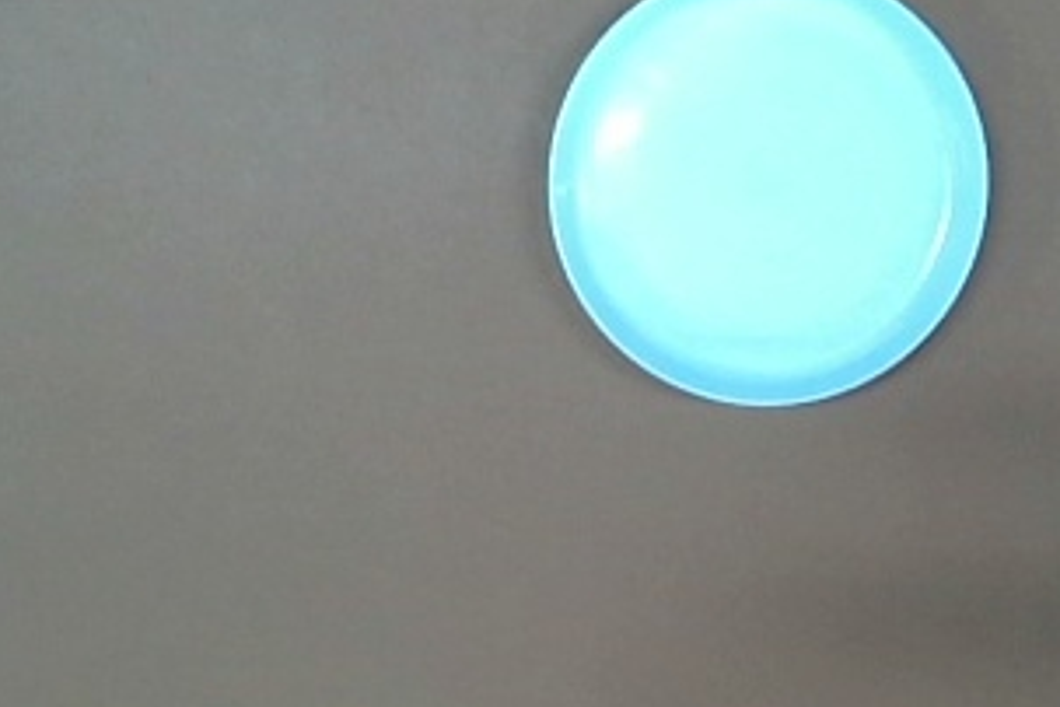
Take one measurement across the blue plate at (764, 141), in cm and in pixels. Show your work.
Physical size ~ 18.6 cm
Opposite edges: (550, 183), (988, 183)
Size in the image = 988 - 550 = 438 px
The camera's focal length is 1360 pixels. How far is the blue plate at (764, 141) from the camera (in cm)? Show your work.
Distance = focal length * physical size / size in the image = 1360 * 18.6 / 438 = 57.8 cm
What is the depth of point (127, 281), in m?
0.599
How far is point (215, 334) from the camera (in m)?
0.603
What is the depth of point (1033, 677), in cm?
62.7
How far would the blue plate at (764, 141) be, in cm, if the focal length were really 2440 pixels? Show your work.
Distance = focal length * physical size / size in the image = 2440 * 18.6 / 438 = 103.6 cm
